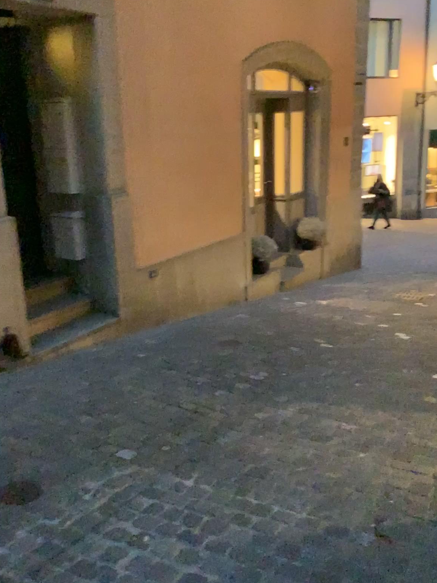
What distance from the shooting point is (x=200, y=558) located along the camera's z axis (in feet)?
7.26

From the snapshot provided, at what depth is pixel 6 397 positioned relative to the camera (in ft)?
11.8

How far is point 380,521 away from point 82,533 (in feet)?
3.89

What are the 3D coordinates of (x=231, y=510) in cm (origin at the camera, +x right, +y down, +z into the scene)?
(5, 91, 253)

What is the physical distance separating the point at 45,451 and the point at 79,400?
66 cm

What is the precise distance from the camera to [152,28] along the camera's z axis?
4817mm

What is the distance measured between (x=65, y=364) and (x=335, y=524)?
242 centimetres

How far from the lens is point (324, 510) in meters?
2.55

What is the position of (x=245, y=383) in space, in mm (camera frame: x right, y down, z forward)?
(183, 628, 4107)

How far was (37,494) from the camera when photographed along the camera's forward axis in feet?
8.60

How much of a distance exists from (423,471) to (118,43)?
12.4 ft

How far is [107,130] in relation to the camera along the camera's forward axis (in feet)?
15.8

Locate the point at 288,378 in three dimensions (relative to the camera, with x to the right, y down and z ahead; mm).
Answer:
(488, 610, 4253)

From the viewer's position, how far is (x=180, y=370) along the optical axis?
14.1 feet

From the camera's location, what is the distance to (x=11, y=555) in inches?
87.0

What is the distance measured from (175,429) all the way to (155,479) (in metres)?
0.57

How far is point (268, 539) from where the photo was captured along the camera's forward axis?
2340 mm
